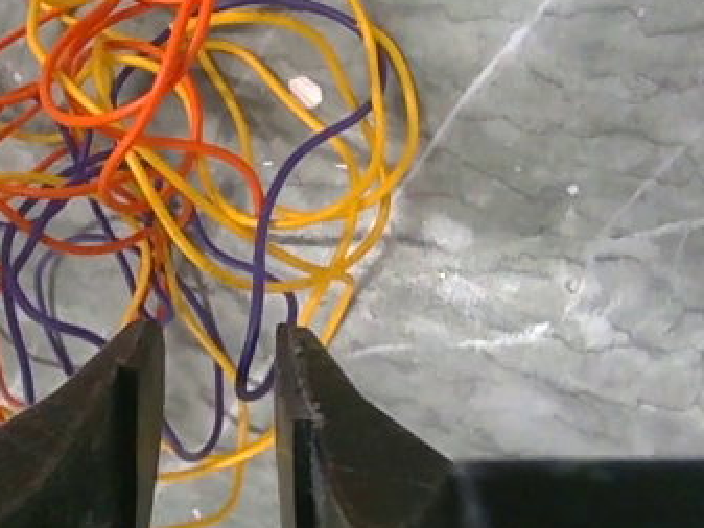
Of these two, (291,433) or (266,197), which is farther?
(266,197)

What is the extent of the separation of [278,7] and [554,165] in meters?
0.06

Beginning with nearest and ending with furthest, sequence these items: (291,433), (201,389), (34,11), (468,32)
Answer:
(291,433), (468,32), (34,11), (201,389)

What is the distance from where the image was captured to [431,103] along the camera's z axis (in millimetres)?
174

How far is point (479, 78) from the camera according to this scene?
0.17 meters

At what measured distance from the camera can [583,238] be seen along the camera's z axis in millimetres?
171

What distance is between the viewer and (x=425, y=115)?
175 millimetres

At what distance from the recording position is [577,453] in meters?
0.19

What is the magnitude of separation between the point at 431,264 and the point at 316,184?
0.03 m

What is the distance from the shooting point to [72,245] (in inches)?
8.17

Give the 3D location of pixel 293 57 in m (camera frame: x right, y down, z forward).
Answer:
(-0.012, -0.042, 0.181)

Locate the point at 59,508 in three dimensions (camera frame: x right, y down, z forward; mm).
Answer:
(-25, 21, 77)

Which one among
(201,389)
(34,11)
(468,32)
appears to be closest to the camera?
(468,32)

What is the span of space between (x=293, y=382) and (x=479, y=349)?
0.08 m

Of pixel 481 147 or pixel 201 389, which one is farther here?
pixel 201 389

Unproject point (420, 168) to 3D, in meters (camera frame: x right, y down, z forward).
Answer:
(0.013, -0.019, 0.179)

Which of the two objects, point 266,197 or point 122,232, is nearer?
point 266,197

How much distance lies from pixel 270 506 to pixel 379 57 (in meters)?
0.11

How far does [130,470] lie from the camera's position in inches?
4.71

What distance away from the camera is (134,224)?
204 mm

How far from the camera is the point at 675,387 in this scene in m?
0.17

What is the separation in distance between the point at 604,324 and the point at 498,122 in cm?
4.3

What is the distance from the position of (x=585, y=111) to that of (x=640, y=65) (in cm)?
1.2
